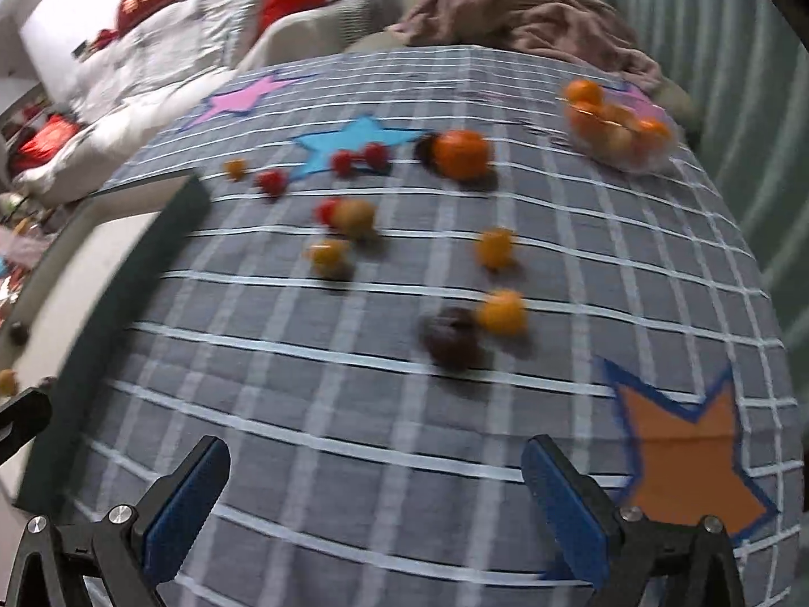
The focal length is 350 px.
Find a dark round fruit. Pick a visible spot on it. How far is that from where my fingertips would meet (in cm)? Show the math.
Where the fingertips would meet: at (377, 436), depth ≈ 12.9 cm
Dark round fruit: at (450, 332), depth ≈ 14.1 cm
Ahead = object depth − fingertip depth = 14.1 − 12.9 = 1.2 cm
Right of the fingertips ≈ 3.0 cm
Down from the fingertips ≈ -4.0 cm
Straight-line distance = √(ahead² + right² + down²) = √(1.2² + 3.0² + (-4.0)²) = 5.1 cm
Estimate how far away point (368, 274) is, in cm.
18.8
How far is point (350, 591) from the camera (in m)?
0.111
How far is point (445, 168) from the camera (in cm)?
21.3
